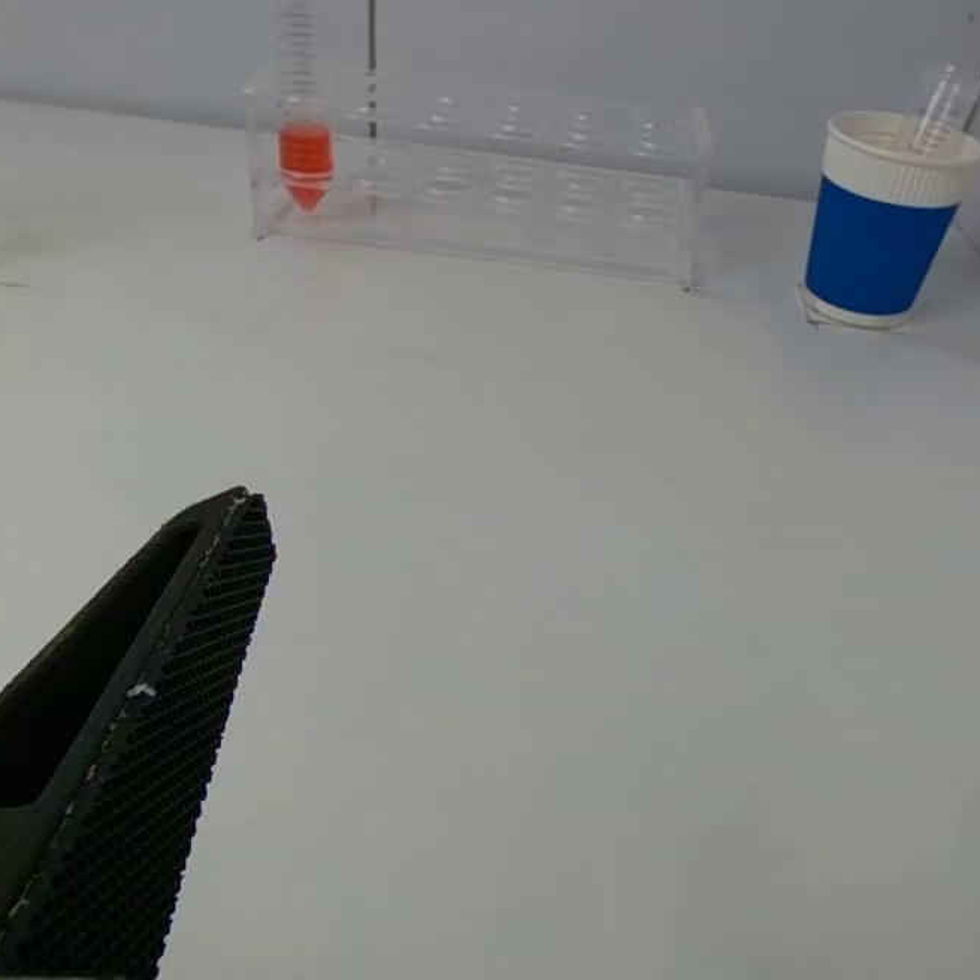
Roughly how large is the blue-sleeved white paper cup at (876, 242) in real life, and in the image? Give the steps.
Actual size ~ 8.7 cm
Opposite edges: (853, 324), (902, 152)
Size in pixels = sqrt((902 - 853)**2 + (324 - 152)**2) = 179 px
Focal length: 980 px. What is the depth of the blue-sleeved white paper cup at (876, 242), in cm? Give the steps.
Distance from the camera = focal length * actual size / size in pixels = 980 * 8.7 / 179 = 47.6 cm
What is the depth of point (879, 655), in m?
0.31
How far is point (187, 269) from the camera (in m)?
0.48
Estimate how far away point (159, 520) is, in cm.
32.4
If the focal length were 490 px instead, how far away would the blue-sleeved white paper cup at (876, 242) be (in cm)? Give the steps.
Distance from the camera = focal length * actual size / size in pixels = 490 * 8.7 / 179 = 23.8 cm
